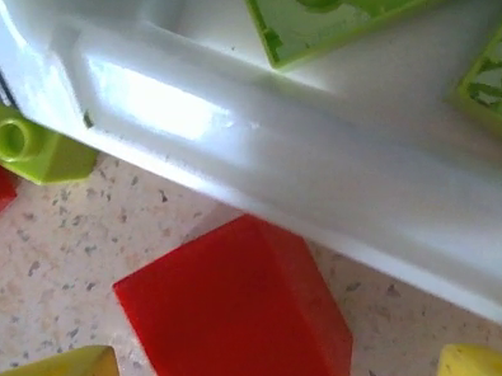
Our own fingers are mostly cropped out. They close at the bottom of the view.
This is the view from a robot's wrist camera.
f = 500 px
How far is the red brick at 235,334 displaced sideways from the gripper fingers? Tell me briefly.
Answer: Around 0.007 m to the left.
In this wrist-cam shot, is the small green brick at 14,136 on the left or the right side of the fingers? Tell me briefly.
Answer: Left for the small green brick at 14,136.
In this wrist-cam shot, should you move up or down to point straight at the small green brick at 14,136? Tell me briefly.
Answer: Up in the wrist-cam view.
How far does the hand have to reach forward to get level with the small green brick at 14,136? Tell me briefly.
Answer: Approx. 0.034 m.
